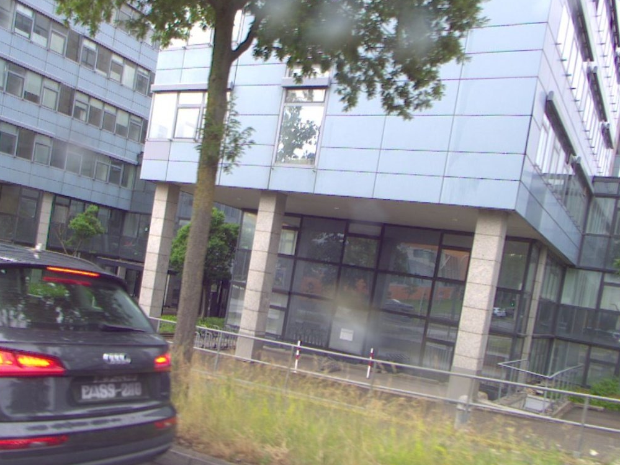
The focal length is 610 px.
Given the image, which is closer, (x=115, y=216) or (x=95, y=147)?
(x=95, y=147)

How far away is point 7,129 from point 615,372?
34848 millimetres

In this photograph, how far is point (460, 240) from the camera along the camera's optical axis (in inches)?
1058

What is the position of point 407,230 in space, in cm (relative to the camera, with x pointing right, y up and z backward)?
(385, 3, -2506)

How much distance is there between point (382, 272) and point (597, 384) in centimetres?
996

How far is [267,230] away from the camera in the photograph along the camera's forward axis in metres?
21.3

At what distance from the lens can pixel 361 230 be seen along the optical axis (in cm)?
2745

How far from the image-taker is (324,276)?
87.2 feet

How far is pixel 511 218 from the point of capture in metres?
18.9

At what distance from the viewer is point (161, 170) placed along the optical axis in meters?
23.3

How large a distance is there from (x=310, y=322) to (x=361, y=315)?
2.35 meters

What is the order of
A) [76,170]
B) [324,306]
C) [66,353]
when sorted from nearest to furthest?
1. [66,353]
2. [324,306]
3. [76,170]

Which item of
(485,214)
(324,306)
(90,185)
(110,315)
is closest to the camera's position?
(110,315)

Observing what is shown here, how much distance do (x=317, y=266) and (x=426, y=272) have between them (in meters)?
4.81

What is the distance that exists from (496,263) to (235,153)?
486 inches

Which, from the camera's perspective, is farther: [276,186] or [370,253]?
[370,253]

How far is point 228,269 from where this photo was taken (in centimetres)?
3250

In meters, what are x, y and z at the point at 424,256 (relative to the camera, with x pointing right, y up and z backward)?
(4.45, -0.94, -24.60)

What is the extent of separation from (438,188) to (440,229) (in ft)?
21.0

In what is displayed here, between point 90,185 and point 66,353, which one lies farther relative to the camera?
point 90,185

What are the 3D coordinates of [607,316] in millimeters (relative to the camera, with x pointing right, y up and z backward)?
(13694, -3798, -29440)

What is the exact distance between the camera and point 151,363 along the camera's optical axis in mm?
3750

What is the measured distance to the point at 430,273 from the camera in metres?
24.4
